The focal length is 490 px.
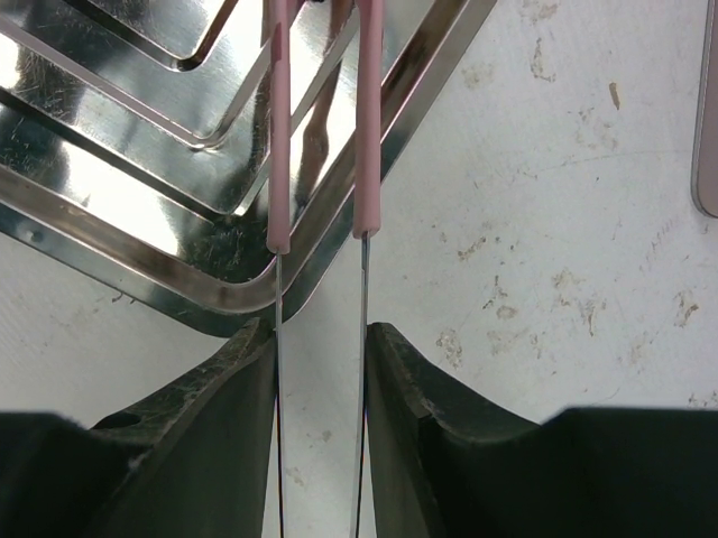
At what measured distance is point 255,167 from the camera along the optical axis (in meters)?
0.20

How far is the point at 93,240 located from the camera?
0.19 metres

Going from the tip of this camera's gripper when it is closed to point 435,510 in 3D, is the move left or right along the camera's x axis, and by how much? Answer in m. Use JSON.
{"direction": "right", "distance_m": 0.021}

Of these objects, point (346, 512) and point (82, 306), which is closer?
point (82, 306)

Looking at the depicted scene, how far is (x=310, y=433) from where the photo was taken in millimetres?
237

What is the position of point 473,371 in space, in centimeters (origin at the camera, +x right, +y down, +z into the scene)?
(5.8, 5.2, 24.9)

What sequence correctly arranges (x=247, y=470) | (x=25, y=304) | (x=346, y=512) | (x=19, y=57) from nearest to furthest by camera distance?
(x=247, y=470)
(x=19, y=57)
(x=25, y=304)
(x=346, y=512)

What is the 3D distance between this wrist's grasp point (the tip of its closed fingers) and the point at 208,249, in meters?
0.08

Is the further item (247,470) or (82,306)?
(82,306)

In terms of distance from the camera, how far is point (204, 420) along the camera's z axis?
0.232ft

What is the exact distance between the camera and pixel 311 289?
0.21 metres

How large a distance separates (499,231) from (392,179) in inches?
2.32

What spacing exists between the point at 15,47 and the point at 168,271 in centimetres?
9.9

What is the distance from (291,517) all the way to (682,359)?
0.23m

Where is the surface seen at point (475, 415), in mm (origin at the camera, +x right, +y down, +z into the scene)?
(18, 23, 76)

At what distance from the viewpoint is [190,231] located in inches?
7.87

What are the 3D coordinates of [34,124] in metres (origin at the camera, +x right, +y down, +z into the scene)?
(-0.124, -0.055, 0.177)

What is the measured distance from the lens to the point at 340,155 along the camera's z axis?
206 millimetres

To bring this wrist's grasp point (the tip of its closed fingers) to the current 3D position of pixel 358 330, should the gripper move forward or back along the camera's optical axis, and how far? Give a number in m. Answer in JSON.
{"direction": "forward", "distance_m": 0.080}

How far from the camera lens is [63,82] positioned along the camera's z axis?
0.18 meters

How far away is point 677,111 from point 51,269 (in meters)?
0.29

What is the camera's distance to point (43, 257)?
0.620 ft

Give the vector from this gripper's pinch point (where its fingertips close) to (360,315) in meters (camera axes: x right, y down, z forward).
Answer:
(0.013, 0.004, 0.079)

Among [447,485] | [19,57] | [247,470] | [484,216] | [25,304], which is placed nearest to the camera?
[447,485]

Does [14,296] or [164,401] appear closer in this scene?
[164,401]

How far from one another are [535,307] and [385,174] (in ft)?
0.35

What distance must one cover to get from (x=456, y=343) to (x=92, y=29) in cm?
20.5
